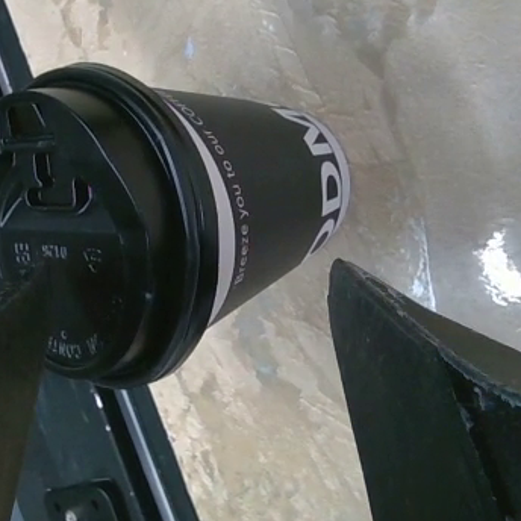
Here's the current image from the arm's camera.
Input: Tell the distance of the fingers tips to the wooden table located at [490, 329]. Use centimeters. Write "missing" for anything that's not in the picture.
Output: missing
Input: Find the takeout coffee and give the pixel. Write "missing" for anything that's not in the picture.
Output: [150, 224]
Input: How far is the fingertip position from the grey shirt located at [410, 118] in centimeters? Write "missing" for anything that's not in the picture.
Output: missing
